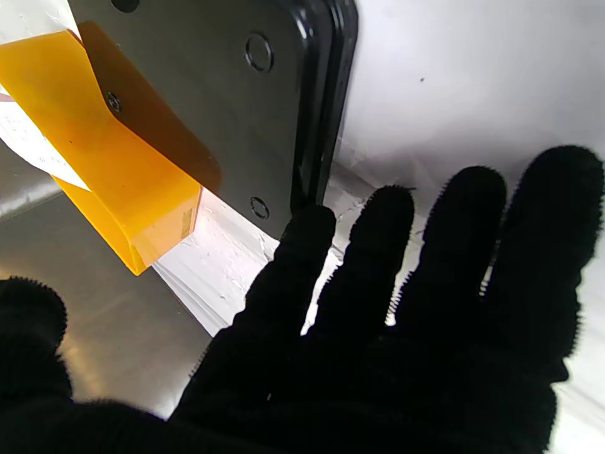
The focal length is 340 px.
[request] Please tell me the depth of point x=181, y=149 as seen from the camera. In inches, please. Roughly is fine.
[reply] 7
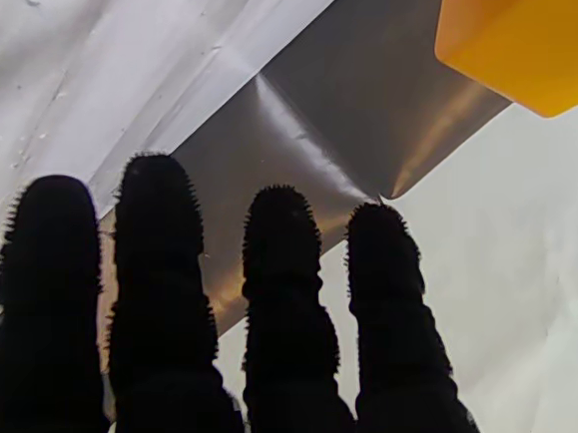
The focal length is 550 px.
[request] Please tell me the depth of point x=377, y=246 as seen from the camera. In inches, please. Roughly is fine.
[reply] 5
